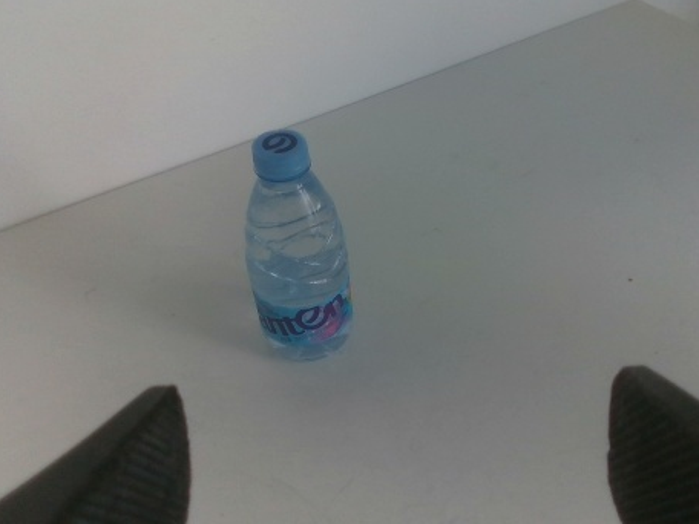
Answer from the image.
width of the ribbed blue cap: 31 millimeters
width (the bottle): 60 millimeters
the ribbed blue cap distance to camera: 383 millimeters
